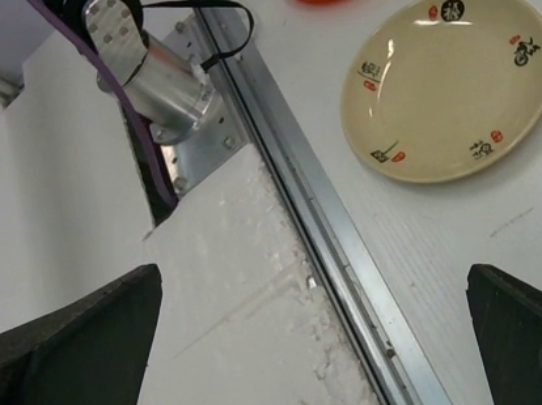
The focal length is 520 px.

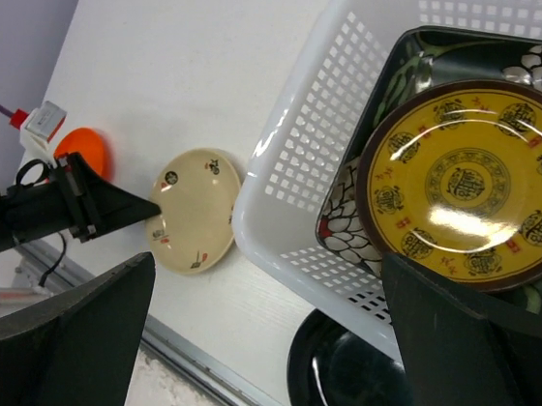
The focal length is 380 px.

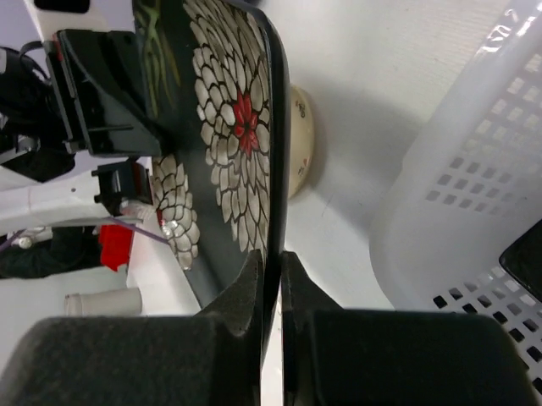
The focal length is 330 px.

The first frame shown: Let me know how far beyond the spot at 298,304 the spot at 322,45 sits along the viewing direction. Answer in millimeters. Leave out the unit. 78
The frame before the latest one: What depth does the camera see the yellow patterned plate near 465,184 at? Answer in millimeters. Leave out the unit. 267
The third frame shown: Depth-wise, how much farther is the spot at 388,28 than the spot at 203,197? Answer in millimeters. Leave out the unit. 79
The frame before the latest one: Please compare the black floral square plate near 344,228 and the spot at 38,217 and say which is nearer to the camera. black floral square plate near 344,228
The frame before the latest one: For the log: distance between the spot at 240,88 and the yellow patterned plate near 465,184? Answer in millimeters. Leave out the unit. 294
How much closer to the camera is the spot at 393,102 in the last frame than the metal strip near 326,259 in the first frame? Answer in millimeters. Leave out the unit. 73
